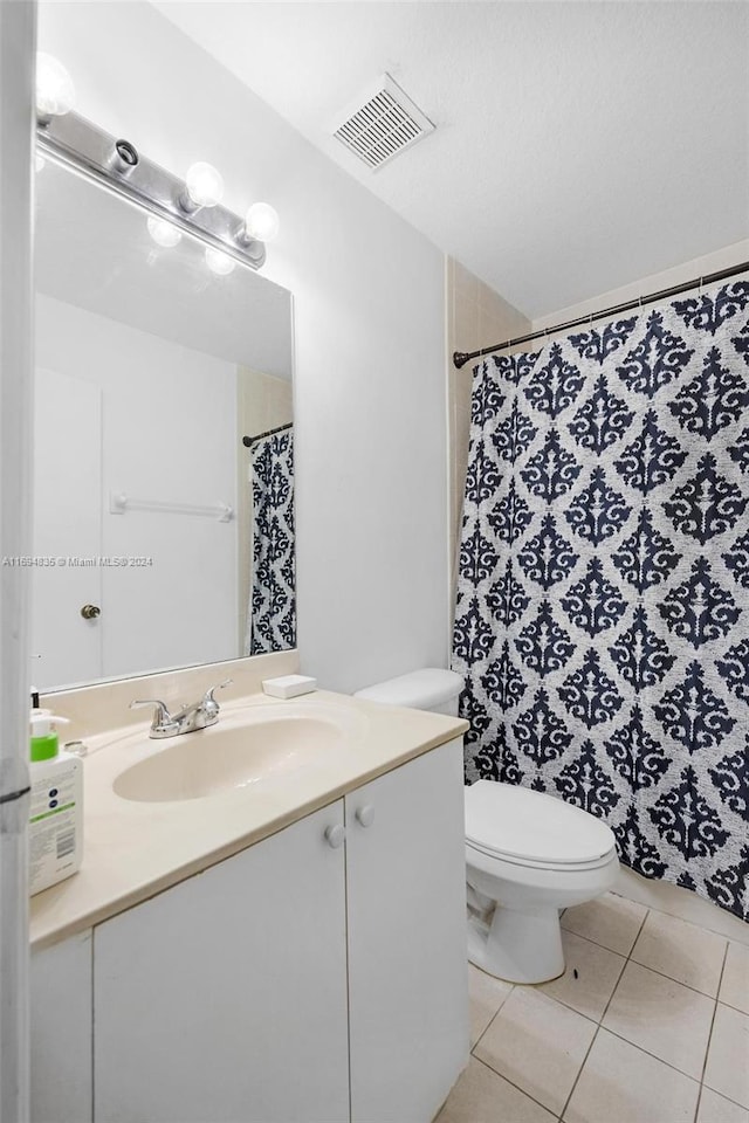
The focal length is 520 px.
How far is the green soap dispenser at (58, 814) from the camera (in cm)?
55.8
